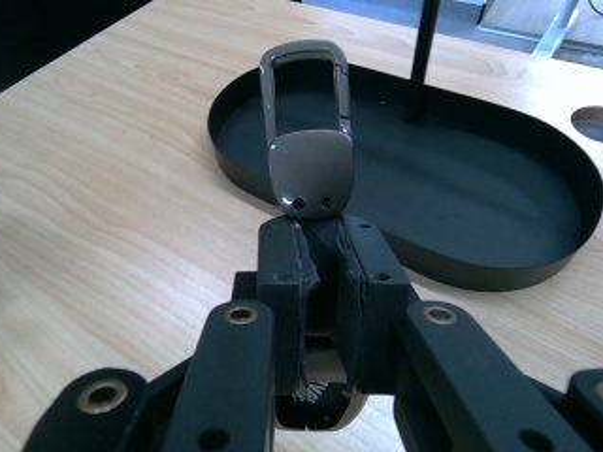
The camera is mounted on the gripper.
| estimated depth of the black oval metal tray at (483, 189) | 31.5cm |
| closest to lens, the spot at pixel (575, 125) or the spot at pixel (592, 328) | The spot at pixel (592, 328) |
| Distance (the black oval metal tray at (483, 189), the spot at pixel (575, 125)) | 13.4cm |
